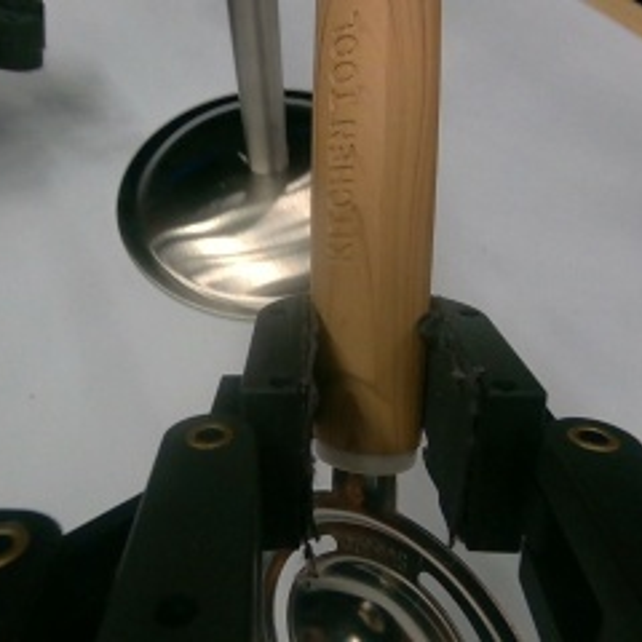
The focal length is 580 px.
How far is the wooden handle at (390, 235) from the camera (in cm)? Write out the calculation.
Real size ≈ 2.0 cm
Edge pixels: (315, 234), (433, 237)
Size in pixels = √((433 − 315)² + (237 − 234)²) = 118 px
Depth = focal length × real size ÷ size in pixels = 580 × 2.0 ÷ 118 = 9.8 cm
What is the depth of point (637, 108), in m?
0.31
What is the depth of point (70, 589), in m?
0.06
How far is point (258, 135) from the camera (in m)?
0.25
